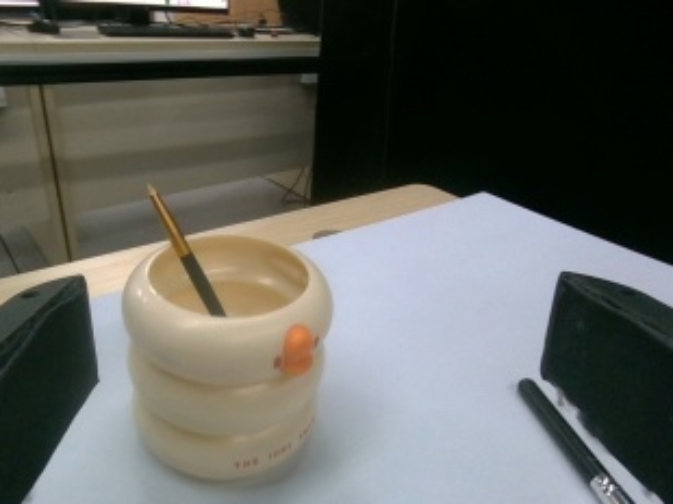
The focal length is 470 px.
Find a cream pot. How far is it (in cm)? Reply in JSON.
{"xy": [226, 355], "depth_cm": 19.3}
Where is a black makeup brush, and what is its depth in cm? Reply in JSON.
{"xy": [574, 446], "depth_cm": 26.0}
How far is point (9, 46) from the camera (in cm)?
111.6
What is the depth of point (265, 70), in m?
1.181
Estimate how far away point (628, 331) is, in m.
0.071
